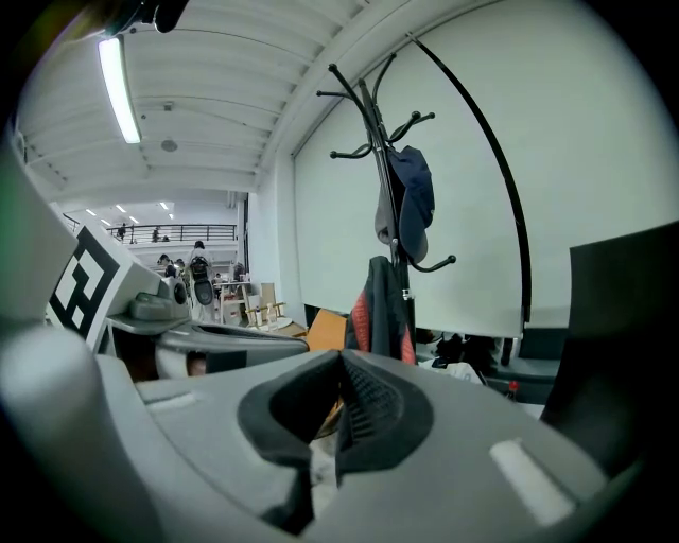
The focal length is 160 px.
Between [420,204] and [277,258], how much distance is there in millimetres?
1605

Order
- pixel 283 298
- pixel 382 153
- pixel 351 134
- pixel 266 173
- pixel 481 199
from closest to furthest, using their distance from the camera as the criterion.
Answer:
pixel 382 153, pixel 481 199, pixel 351 134, pixel 283 298, pixel 266 173

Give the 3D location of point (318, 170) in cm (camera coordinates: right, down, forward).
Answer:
(-20.5, -91.8, 132.6)

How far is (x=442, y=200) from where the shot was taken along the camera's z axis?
1.868ft

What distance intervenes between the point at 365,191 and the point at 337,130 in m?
0.709

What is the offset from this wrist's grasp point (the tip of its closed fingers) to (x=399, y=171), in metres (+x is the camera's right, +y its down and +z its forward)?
(0.129, -0.261, 0.189)

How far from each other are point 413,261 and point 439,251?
361 mm

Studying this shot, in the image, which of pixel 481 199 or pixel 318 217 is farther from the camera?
pixel 318 217

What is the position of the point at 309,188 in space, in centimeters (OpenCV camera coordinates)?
(-31.6, -81.3, 147.2)

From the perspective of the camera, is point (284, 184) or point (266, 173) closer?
point (284, 184)

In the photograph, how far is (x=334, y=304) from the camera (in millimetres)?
1244

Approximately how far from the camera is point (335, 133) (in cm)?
110.4

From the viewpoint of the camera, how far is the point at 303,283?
5.462ft

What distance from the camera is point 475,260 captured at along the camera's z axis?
49.2 centimetres

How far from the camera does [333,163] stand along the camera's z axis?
1152 millimetres

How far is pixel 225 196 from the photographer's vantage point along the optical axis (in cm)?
549.7

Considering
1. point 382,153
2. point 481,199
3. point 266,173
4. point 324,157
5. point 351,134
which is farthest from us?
point 266,173

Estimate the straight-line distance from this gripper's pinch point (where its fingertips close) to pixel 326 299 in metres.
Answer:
1.256

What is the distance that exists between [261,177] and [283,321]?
2.354m

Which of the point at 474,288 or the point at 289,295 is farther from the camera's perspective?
the point at 289,295

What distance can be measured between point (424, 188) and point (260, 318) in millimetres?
1475

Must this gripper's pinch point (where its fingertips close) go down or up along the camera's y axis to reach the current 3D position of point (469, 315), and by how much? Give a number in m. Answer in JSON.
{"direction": "down", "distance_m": 0.122}

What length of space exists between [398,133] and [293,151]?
1963 millimetres

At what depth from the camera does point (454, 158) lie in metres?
0.498

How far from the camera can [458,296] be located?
54.5 centimetres

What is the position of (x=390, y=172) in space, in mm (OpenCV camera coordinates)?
(118, -233, 338)

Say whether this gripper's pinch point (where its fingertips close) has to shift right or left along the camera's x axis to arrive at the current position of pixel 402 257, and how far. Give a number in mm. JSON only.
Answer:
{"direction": "right", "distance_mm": 140}
